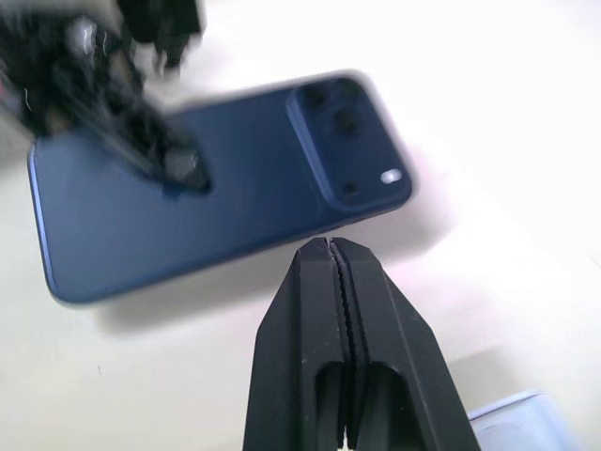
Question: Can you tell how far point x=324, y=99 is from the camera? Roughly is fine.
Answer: 172 millimeters

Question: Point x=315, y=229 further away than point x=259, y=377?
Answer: yes

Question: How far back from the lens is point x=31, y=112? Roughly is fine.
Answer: 157 millimeters

